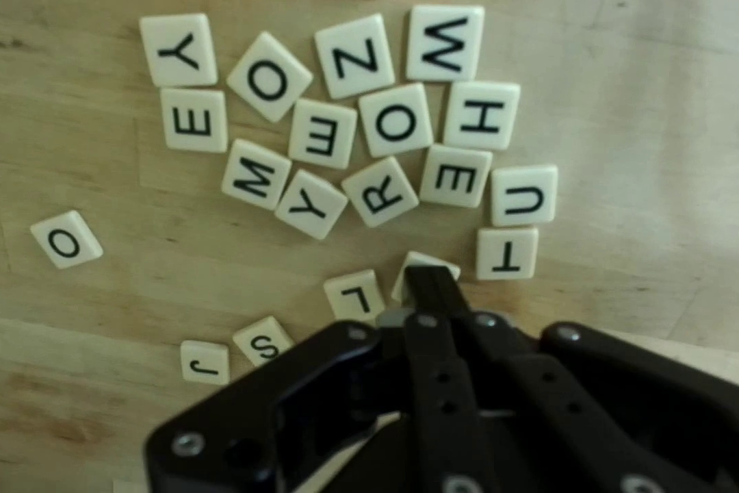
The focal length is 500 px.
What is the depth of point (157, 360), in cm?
20.7
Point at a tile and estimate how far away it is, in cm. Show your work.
Pixel: (352, 43)
Endpoints: (321, 66), (389, 48)
Size in the image = sqrt((389 - 321)**2 + (66 - 48)**2) = 70 px
Physical size ~ 1.9 cm
Depth = focal length * physical size / size in the image = 500 * 1.9 / 70 = 13.6 cm
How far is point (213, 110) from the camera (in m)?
0.149
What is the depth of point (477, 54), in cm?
13.5
